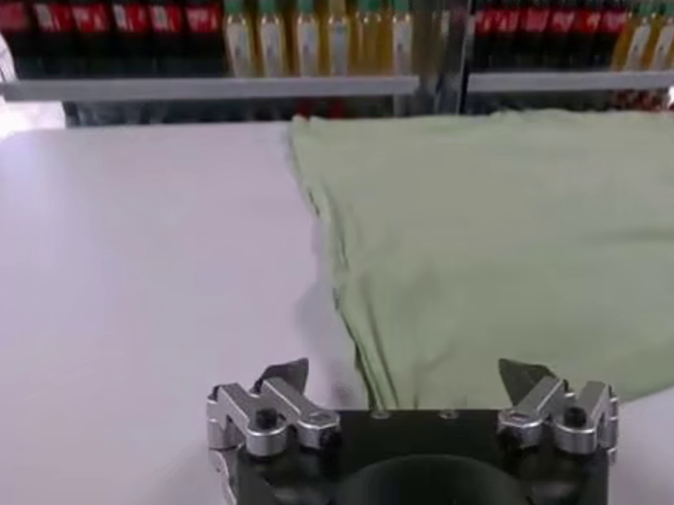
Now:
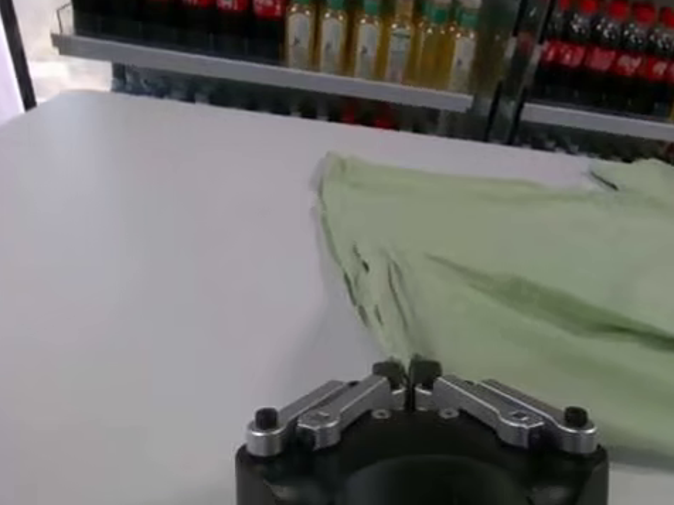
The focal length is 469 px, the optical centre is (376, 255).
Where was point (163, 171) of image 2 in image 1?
[120, 195]
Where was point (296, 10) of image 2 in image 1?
[232, 21]
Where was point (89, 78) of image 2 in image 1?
[41, 120]
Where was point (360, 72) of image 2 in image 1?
[305, 71]
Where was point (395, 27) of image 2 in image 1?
[332, 22]
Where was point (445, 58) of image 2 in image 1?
[385, 44]
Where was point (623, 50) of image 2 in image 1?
[556, 8]
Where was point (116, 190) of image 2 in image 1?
[77, 219]
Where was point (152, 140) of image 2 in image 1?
[106, 168]
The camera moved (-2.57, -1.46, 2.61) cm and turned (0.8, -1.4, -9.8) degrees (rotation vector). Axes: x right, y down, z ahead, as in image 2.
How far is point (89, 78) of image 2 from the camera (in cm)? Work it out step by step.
In image 1: (41, 120)
Lens distortion: small
Corrected for the turn = (41, 120) rotated by (-0.8, 1.4, 9.8) degrees = (86, 76)
Shift in x = 86 − 89 = -3 px, too small to triangulate
Estimated depth ≈ 153.6 cm
